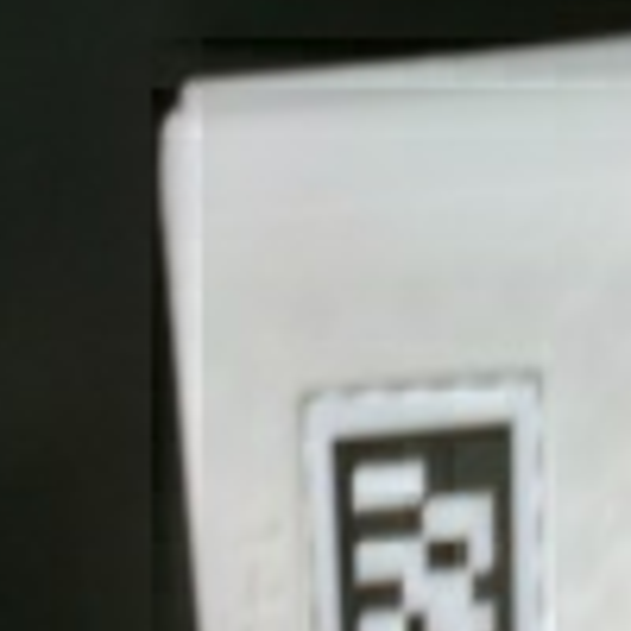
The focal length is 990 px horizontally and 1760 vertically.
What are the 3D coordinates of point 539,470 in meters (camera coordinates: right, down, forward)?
(0.024, 0.009, 0.104)

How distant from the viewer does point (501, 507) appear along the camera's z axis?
0.11 m

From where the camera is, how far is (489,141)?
0.328 feet

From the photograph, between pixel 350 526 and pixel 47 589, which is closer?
pixel 350 526

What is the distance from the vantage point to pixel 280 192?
104 mm

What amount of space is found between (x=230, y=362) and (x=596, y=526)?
0.04 m

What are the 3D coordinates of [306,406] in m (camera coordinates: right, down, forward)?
(-0.001, 0.005, 0.107)

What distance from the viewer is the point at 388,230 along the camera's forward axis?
0.10m

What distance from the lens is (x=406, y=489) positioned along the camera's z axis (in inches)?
4.22

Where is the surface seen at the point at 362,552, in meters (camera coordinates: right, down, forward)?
(0.005, 0.015, 0.109)

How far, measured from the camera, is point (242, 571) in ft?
0.37

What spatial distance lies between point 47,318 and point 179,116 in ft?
0.09

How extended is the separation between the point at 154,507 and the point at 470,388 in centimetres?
4.3

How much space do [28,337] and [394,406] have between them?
4.6 centimetres

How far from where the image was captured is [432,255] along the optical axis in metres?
0.10

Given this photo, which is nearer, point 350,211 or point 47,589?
point 350,211

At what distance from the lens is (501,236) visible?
0.10 m

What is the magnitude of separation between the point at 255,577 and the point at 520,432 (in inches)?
1.21

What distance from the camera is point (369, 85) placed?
4.13 inches
